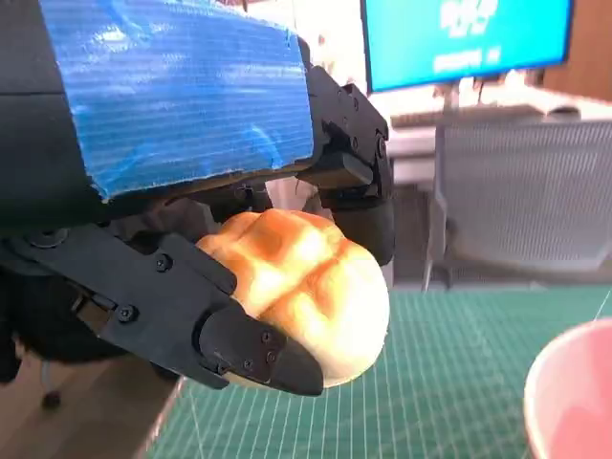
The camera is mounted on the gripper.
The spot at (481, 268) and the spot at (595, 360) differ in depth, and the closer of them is the spot at (595, 360).
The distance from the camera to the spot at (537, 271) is 37 inches.
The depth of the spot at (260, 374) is 4 inches.
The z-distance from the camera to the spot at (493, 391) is 11 inches.
